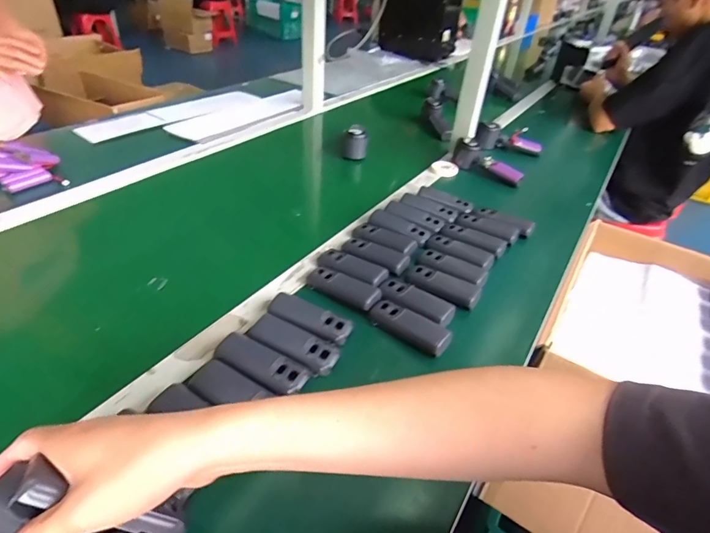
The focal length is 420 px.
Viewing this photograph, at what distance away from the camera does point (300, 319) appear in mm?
519

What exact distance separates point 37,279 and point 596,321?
51.90 inches

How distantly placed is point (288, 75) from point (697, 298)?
4.294 ft

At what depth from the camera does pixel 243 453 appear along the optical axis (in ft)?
0.850

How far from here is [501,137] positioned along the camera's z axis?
1.026 m

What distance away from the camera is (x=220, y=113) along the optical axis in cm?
117.8

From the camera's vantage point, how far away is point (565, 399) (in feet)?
0.874

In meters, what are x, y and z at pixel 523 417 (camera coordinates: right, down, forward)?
(0.103, 0.092, 0.259)

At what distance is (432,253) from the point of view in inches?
25.61

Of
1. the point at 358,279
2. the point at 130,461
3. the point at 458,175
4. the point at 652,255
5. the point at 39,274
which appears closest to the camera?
the point at 130,461

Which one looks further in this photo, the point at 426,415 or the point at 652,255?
the point at 652,255

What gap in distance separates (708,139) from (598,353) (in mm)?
821

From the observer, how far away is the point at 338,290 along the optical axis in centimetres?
56.9

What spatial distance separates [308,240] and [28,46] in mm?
765

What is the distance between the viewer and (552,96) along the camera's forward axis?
58.28 inches

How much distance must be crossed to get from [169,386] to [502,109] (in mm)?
1415

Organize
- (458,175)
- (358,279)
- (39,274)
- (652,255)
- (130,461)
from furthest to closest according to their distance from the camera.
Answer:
(39,274)
(458,175)
(652,255)
(358,279)
(130,461)

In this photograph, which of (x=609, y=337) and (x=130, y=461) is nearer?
(x=130, y=461)

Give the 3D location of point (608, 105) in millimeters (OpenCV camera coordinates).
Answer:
(763, -483, 1272)

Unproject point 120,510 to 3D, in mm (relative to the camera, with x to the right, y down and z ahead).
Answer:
(-132, 137, 238)

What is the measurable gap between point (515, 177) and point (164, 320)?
0.778 meters

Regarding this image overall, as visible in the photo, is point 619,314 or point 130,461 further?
point 619,314

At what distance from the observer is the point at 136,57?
159.4cm
